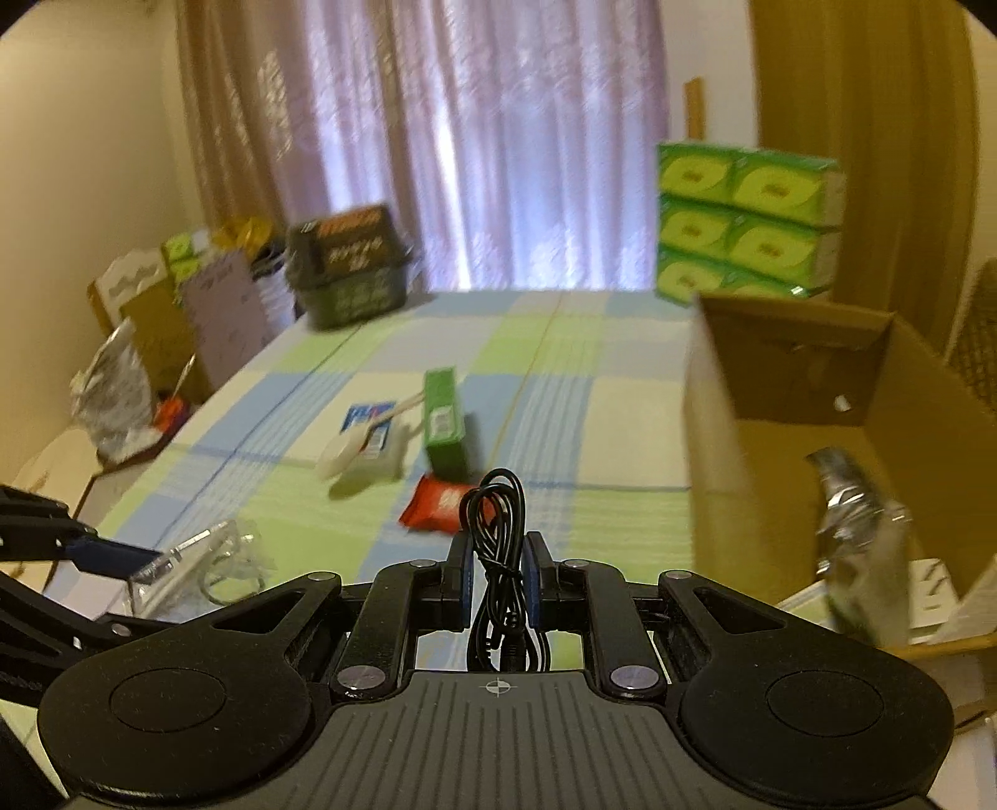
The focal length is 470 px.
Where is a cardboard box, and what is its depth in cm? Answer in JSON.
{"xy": [784, 381], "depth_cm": 38.0}
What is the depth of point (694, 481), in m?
0.328
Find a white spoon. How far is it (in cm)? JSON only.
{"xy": [344, 448], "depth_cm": 38.4}
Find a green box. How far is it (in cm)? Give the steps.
Location: (444, 431)
Endpoints: (424, 428), (464, 424)
Apparent span = √((464 − 424)² + (428 − 424)²) = 40 px
Physical span ≈ 3.2 cm
Distance = focal length × physical span / apparent span = 470 × 3.2 / 40 = 37.6 cm
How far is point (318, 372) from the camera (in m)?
0.589
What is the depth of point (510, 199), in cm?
145.6
